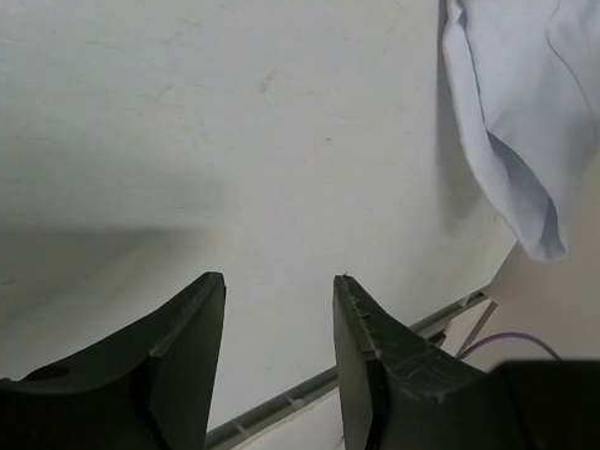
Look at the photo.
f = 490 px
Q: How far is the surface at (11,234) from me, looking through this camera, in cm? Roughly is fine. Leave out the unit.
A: 13
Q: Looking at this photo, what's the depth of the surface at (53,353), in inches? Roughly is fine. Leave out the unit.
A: 6
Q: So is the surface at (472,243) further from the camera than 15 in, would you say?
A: yes
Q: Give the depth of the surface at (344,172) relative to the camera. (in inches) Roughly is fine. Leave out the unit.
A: 9
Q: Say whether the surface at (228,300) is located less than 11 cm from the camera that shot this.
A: no
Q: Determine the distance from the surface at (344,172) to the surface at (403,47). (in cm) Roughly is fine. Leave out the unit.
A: 6
